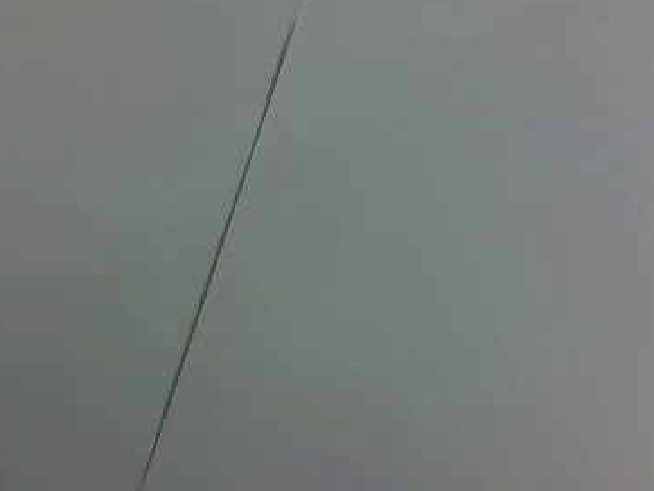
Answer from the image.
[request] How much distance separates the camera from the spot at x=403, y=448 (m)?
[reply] 0.770 metres
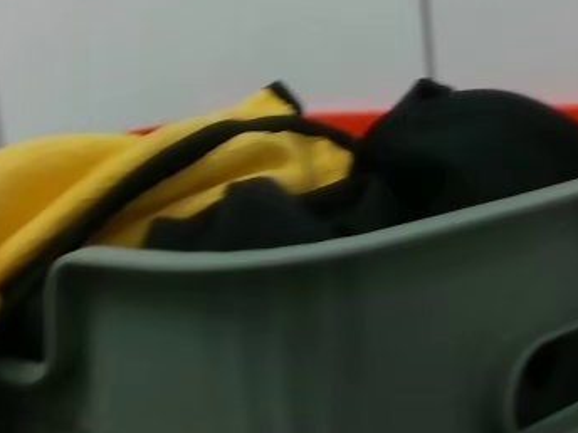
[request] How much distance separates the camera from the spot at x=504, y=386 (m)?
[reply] 0.246 metres
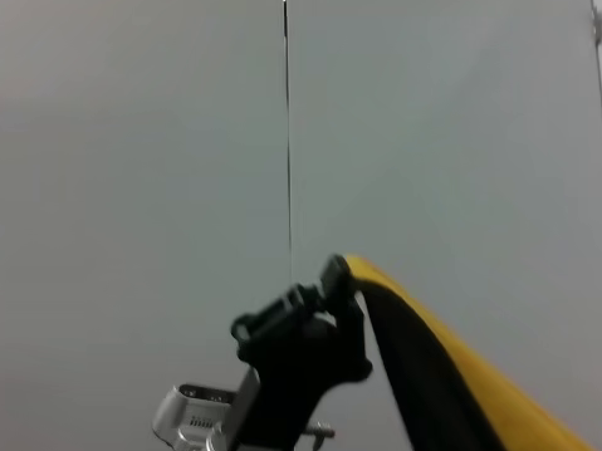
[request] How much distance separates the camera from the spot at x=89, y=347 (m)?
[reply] 0.764 metres
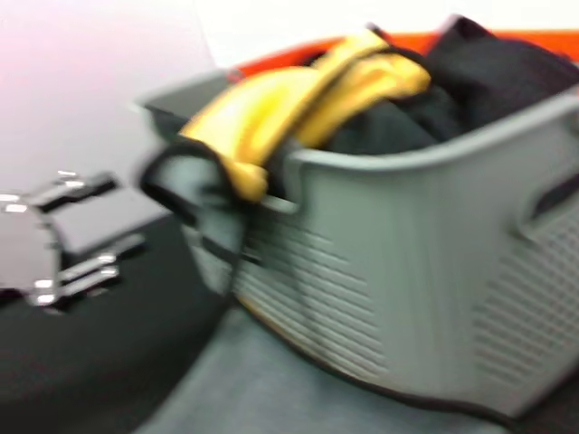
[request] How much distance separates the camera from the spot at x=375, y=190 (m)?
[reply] 0.260 metres
